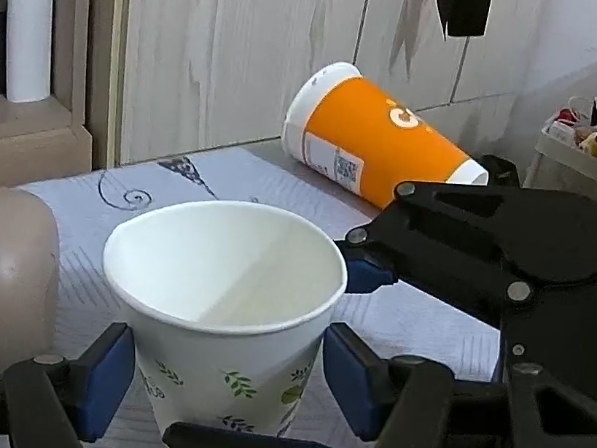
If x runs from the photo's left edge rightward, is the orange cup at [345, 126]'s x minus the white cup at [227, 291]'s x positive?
yes

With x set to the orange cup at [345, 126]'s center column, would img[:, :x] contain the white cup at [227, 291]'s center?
yes

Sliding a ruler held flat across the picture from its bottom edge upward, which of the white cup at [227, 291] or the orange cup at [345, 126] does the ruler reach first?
the white cup

